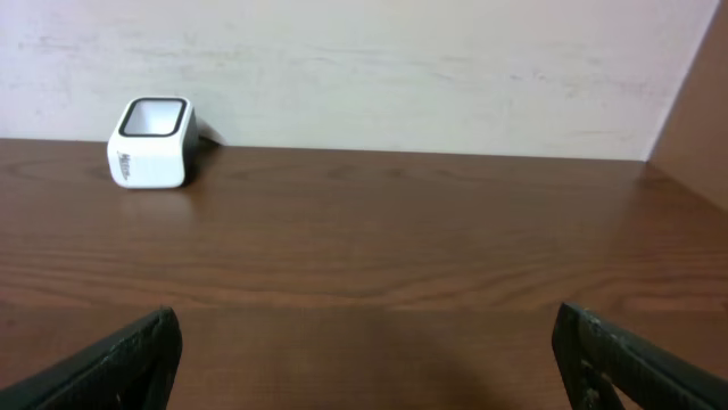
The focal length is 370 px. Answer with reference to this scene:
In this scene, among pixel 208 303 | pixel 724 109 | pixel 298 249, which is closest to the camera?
pixel 208 303

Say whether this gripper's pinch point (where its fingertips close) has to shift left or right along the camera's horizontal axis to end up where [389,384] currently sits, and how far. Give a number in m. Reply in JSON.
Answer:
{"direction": "right", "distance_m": 0.021}

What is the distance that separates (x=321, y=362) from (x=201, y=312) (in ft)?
0.368

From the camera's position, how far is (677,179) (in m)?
0.582

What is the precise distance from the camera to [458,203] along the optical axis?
0.484 meters

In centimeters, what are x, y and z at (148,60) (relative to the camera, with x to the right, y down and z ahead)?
(-30.5, -20.5, 52.6)

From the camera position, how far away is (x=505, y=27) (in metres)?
0.517

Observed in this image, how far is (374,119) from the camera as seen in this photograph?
58.0 cm

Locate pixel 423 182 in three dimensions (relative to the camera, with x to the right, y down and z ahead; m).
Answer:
(0.090, -0.029, 0.526)

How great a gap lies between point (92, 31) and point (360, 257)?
0.488 m

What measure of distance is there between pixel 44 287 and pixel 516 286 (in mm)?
428

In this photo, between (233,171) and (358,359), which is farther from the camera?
(233,171)

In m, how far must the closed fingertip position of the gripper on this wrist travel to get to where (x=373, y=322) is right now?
0.222

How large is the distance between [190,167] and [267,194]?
0.399 feet

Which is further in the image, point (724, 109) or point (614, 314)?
point (724, 109)

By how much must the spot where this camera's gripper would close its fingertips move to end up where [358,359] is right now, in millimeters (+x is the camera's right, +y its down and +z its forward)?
(-1, 82, 182)

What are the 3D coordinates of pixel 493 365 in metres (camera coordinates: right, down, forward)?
(0.101, 0.123, 0.279)

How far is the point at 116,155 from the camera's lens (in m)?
0.436

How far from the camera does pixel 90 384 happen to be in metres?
0.069

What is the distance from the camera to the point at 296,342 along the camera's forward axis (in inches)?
11.28

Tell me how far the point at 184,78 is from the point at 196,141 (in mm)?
95

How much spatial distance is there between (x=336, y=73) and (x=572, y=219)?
378mm

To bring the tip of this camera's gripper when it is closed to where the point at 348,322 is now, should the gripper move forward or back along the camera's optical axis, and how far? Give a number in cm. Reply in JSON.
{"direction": "forward", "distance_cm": 21.1}

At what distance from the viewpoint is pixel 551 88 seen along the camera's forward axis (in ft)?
1.850

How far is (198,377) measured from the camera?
0.844 ft

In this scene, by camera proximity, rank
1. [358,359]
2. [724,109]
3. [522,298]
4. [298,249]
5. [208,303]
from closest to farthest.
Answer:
[358,359], [208,303], [522,298], [298,249], [724,109]

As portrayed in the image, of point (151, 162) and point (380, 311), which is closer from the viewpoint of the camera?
point (380, 311)
